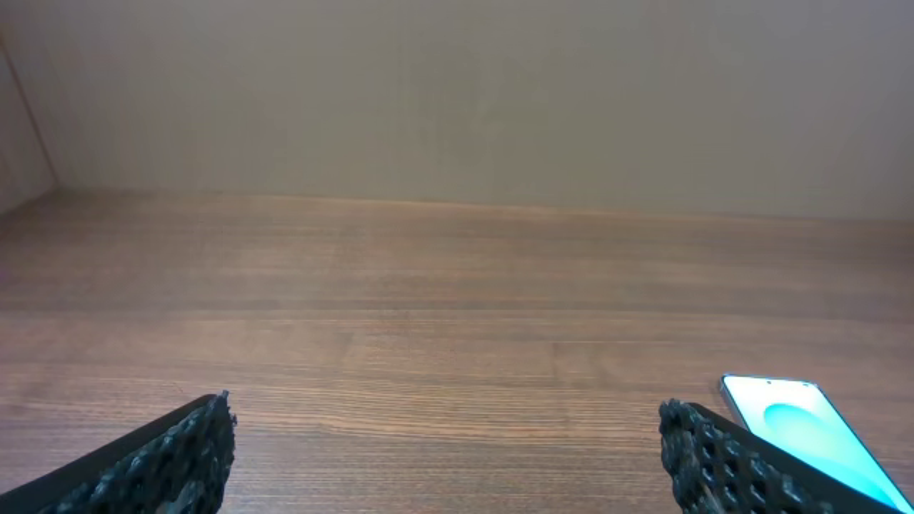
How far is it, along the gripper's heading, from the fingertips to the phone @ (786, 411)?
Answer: 17 centimetres
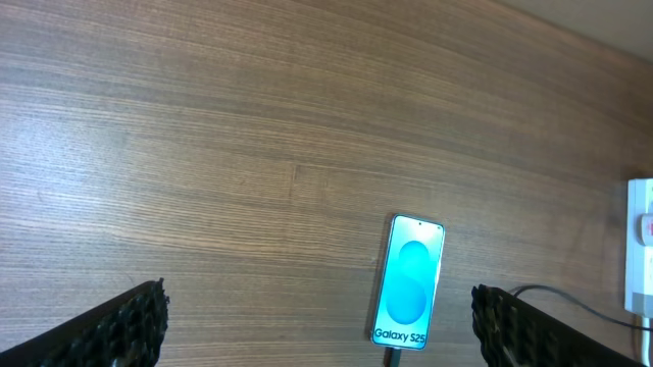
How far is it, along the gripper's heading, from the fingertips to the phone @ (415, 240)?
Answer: 25 centimetres
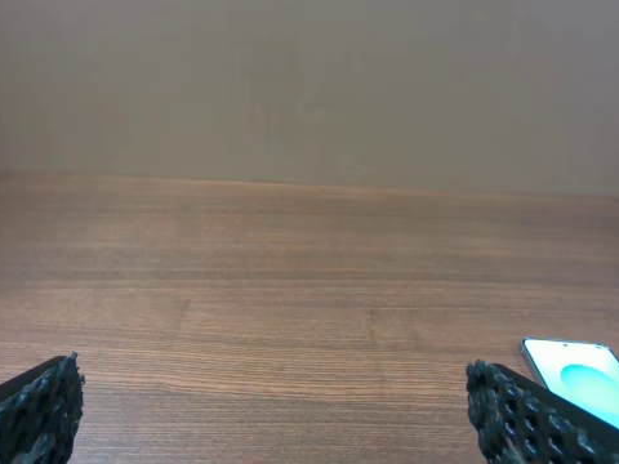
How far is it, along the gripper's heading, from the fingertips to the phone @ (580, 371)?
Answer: 17 centimetres
